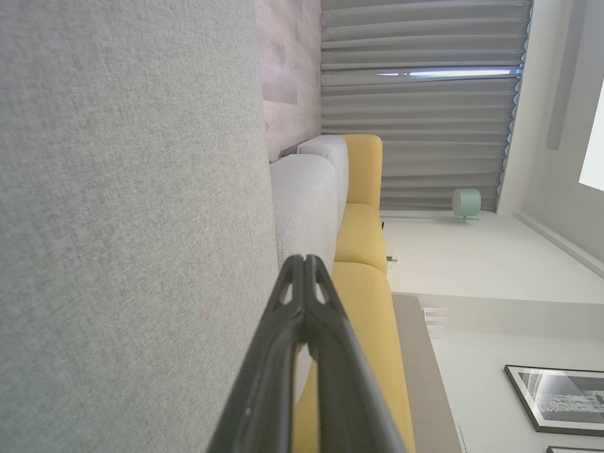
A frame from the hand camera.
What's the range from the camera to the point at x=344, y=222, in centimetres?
Maybe 233.2 centimetres.

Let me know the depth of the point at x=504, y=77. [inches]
About 122.2 inches.

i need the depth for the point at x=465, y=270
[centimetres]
Roughly 224.7 centimetres.

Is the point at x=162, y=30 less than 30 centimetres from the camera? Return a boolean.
True

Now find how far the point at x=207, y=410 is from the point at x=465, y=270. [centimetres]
About 241.2 centimetres.

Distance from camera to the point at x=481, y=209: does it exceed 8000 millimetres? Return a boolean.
False

